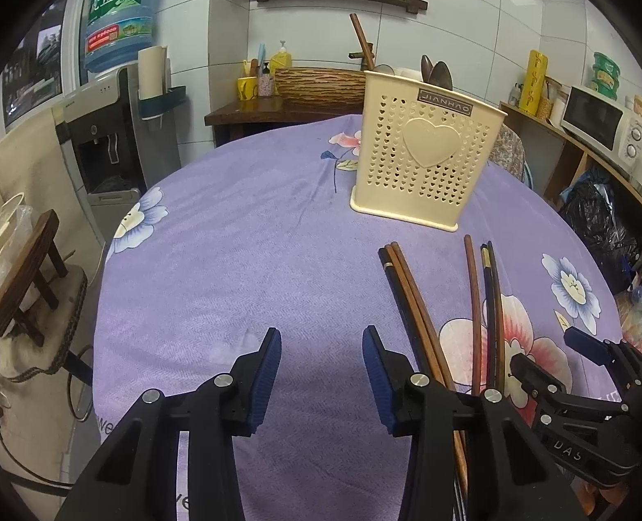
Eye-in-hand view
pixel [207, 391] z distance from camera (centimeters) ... 6.8
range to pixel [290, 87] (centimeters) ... 67.8
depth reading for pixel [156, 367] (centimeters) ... 13.6
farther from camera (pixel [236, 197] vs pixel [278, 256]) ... pixel [236, 197]
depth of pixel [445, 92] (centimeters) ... 16.4
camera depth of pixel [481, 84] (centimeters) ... 83.1
